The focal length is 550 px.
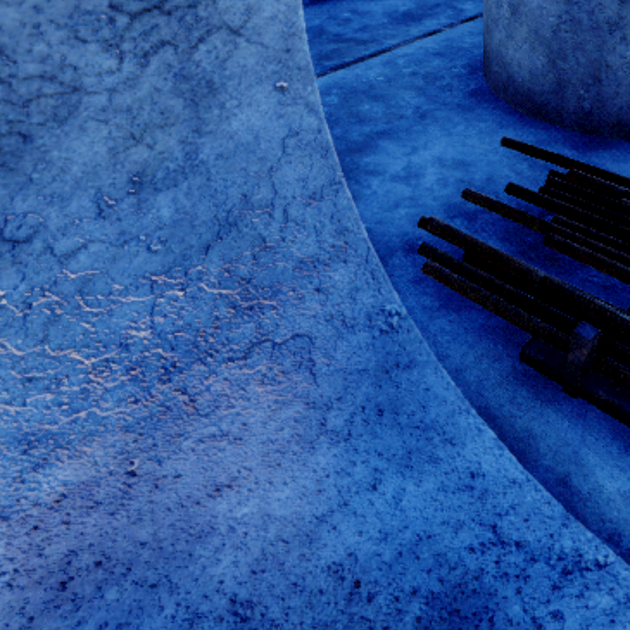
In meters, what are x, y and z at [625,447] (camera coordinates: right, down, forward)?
(0.73, 0.31, 1.22)

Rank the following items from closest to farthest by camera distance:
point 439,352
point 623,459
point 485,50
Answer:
point 623,459 < point 439,352 < point 485,50

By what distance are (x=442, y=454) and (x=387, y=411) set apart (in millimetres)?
144

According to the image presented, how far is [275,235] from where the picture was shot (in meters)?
1.14

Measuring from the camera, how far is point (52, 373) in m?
1.03

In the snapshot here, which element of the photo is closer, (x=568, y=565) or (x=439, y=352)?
(x=568, y=565)

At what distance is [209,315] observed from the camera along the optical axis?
1.11 meters

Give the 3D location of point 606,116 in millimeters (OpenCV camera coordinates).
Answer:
(1191, -809, 2077)

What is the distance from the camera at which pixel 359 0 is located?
3.96 metres

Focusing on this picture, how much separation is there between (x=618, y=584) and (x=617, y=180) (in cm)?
148

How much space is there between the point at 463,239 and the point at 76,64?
1.12 m

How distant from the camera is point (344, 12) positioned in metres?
3.81

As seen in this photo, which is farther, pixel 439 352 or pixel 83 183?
pixel 439 352

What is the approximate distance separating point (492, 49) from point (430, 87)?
14.5 inches

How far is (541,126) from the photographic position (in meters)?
2.29

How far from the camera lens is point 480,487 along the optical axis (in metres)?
1.09

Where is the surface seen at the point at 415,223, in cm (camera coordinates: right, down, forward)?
(37, -33, 196)

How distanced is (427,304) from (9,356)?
1.08 meters

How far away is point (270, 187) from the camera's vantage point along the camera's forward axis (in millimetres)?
1105

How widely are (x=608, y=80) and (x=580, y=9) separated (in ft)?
0.93

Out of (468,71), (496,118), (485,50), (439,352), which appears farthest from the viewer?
(468,71)

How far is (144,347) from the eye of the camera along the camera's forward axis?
3.54 feet

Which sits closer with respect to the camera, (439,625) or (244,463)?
(439,625)
